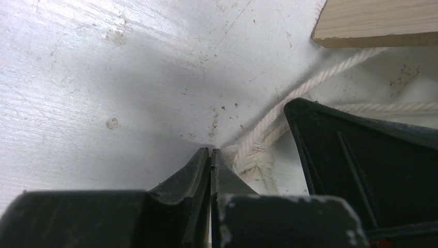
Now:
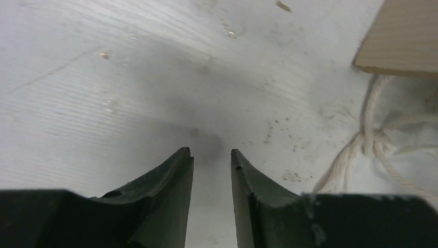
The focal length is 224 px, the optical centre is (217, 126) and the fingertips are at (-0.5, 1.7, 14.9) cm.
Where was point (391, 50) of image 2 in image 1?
[353, 14]
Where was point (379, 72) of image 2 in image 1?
[341, 44]
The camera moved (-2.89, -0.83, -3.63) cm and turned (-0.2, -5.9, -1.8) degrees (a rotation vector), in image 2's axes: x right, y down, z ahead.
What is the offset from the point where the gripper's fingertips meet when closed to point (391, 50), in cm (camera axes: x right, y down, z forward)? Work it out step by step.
Same point in image 1: (353, 14)
Lens distortion: small
With the camera's turn undone = (353, 14) rotated by (0.2, 5.9, 1.8) degrees = (391, 10)
Disparity in y = 10 - 50 = -40 px
Pixels from centre = 10 - 126 = -116 px
Depth = (focal length · move down - pixels from centre · move ahead) / disparity = (224 · (-0.83) - (-116) · (-3.63)) / (-40) = (-185.92 - 421.08) / (-40) = -607 / (-40) = 15.2 cm
Right of the camera = (x - centre x) · depth / focal length = (391 - 217) · 15.2 / 224 = 11.8 cm
Down from the camera = (y - centre y) · depth / focal length = (50 - 126) · 15.2 / 224 = -5.2 cm
Offset = (right, down, depth) - fingertips = (11.8, -5.2, 15.2) - (-0.5, 1.7, 14.9) = (12.3, -6.9, 0.3) cm
Is that point where the fingertips would close? no
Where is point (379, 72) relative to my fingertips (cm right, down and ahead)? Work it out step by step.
Same point in image 1: (341, 44)
Lens distortion: small
With the camera's turn undone = (341, 44) rotated by (0.2, 5.9, 1.8) degrees = (376, 42)
Disparity in y = 42 - 72 = -30 px
Pixels from centre = 42 - 126 = -84 px
Depth = (focal length · move down - pixels from centre · move ahead) / disparity = (224 · (-0.83) - (-84) · (-3.63)) / (-30) = (-185.92 - 304.92) / (-30) = -490.84 / (-30) = 16.4 cm
Right of the camera ≈ 12.0 cm
Down from the camera ≈ -4.1 cm
Offset = (right, down, depth) - fingertips = (12.0, -4.1, 16.4) - (-0.5, 1.7, 14.9) = (12.5, -5.8, 1.5) cm
Is that point where the fingertips would close? no
